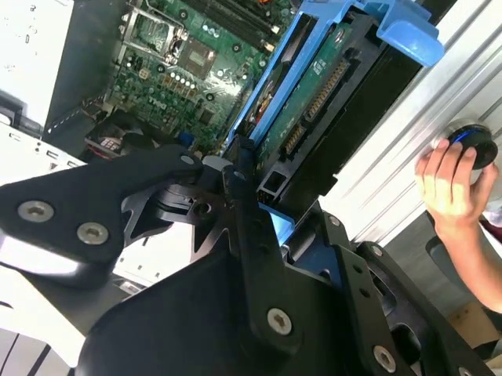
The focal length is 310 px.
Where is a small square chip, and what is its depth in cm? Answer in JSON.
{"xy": [198, 58], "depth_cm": 40.4}
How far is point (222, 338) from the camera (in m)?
0.06
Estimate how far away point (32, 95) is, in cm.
29.8
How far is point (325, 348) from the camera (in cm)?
7.1
